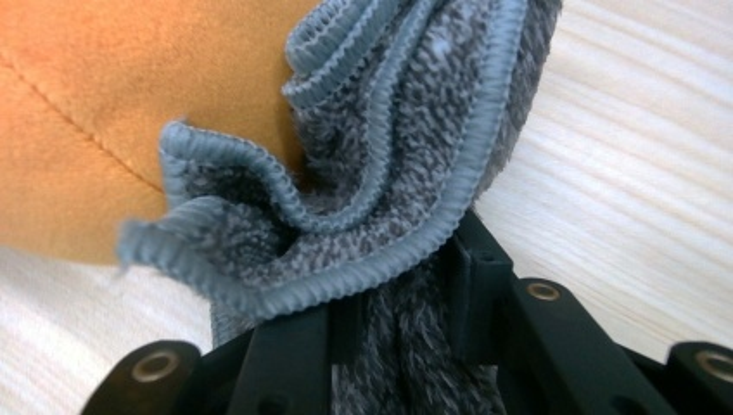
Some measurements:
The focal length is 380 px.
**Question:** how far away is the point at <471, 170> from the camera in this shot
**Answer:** 7.1 cm

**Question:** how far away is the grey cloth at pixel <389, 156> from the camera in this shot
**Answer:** 7.5 cm

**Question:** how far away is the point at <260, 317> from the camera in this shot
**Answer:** 6.4 cm

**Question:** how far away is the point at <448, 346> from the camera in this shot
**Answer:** 8.2 cm

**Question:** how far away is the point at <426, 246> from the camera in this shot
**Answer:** 7.2 cm

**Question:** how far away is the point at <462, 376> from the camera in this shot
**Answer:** 8.0 cm

